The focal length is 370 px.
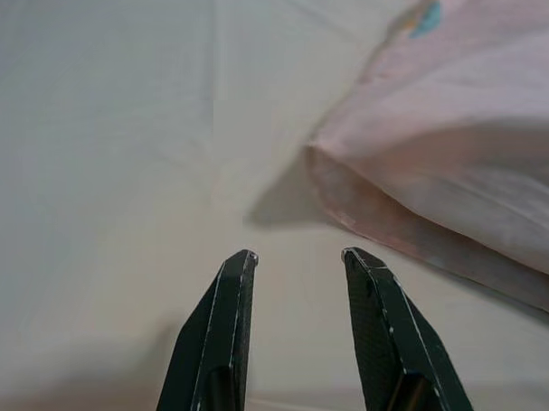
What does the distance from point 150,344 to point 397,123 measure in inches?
7.03

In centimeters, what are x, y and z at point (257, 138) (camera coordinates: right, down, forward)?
(-1.3, -5.2, 28.8)

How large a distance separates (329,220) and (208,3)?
12.04 inches

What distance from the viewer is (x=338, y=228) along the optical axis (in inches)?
9.46

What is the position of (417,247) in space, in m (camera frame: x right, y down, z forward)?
(0.086, 0.025, 0.223)

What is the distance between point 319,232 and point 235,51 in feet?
0.696

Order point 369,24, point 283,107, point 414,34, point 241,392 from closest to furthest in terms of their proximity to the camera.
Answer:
point 241,392
point 414,34
point 283,107
point 369,24

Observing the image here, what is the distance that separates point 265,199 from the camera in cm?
25.9

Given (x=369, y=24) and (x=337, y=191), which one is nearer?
(x=337, y=191)

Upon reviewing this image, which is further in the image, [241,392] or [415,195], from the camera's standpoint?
[415,195]

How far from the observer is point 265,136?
0.945ft

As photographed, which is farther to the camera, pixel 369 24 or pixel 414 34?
pixel 369 24

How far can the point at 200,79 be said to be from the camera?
332 mm

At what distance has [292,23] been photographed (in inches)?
14.89

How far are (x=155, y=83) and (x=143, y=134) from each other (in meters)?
0.062

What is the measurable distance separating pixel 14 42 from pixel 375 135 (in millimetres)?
400

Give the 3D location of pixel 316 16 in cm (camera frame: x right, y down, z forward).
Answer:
(4.3, -19.7, 38.3)

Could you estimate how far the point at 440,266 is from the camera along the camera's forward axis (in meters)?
0.223

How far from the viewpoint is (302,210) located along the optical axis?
251 mm

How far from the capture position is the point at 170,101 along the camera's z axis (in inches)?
12.51

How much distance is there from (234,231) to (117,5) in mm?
328

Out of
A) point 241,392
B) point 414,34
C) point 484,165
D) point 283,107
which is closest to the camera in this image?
point 241,392

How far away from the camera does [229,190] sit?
0.265m
